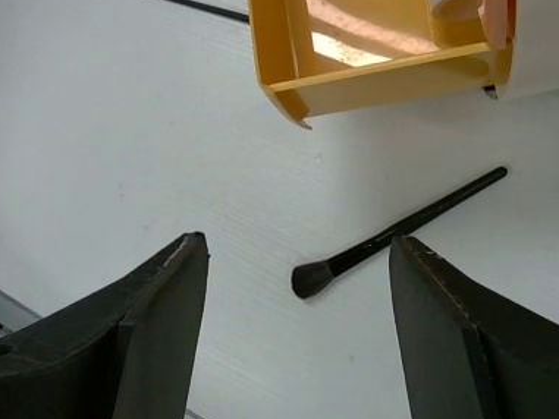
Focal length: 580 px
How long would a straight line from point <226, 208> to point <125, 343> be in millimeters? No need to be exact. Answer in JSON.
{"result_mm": 370}
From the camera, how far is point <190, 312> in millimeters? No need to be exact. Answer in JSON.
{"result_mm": 134}
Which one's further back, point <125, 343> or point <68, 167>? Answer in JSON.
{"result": "point <68, 167>"}
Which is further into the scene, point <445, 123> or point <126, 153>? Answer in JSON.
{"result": "point <126, 153>"}
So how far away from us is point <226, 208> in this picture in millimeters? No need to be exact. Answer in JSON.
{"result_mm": 456}
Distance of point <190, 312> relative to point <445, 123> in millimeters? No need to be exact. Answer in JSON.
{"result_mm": 322}
